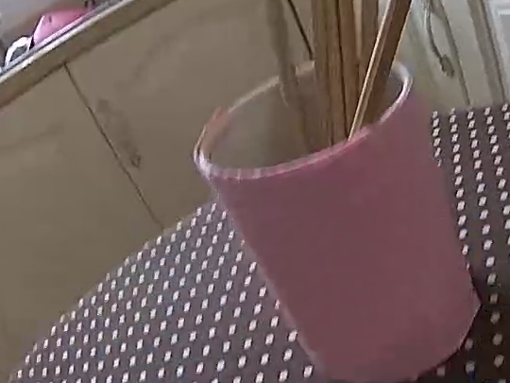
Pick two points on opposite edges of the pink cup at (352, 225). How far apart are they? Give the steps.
Actual span ~ 7.1 cm
Edges: (263, 275), (443, 175)
Span in the image = sqrt((443 - 263)**2 + (275 - 175)**2) = 206 px
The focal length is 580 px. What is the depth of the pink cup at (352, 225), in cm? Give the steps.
Depth = focal length * actual span / span in the image = 580 * 7.1 / 206 = 20.0 cm
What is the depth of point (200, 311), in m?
0.31
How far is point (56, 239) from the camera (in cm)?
91.4
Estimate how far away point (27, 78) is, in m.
0.80
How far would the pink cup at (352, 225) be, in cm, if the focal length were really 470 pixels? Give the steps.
Depth = focal length * actual span / span in the image = 470 * 7.1 / 206 = 16.2 cm
